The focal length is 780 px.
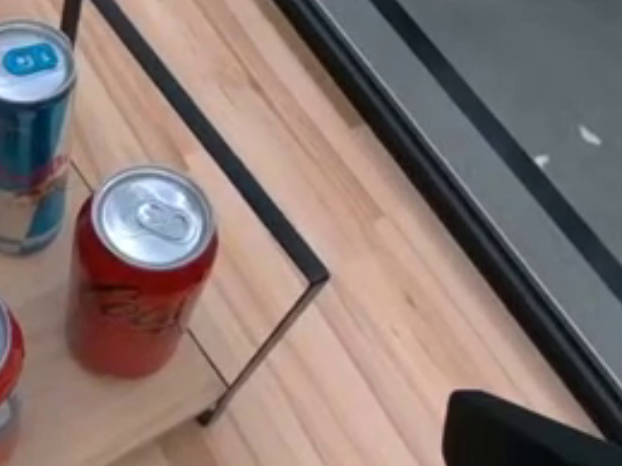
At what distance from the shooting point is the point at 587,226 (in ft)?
6.234

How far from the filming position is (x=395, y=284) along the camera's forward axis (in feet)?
1.886

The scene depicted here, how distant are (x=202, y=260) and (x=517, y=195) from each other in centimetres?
162.5

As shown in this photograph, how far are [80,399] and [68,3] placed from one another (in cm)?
21.1

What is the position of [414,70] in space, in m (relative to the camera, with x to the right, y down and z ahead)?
(0.234, -0.389, 2.016)

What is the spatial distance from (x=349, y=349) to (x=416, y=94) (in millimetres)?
1504

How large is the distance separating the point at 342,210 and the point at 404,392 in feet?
0.469

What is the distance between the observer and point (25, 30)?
358mm

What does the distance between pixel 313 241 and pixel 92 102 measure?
0.194 m

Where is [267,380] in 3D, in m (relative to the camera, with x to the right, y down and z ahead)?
(-0.029, 0.095, 0.501)

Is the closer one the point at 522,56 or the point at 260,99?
the point at 260,99

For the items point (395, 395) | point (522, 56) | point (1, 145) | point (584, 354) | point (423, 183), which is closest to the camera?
point (1, 145)

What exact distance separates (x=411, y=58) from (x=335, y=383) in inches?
63.83

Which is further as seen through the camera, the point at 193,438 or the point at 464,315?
the point at 464,315

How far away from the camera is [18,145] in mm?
356

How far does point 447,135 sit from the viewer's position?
191.9 cm

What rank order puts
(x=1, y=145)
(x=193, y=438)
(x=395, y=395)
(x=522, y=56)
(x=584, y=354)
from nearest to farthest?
(x=1, y=145) < (x=193, y=438) < (x=395, y=395) < (x=584, y=354) < (x=522, y=56)

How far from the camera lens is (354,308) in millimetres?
553

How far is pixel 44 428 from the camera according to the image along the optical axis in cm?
38.9

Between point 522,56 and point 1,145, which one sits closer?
point 1,145

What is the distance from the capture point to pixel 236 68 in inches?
25.15

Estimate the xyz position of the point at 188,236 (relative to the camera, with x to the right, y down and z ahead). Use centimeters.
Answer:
(-5.4, 0.2, 33.9)

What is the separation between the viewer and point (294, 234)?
1.128ft
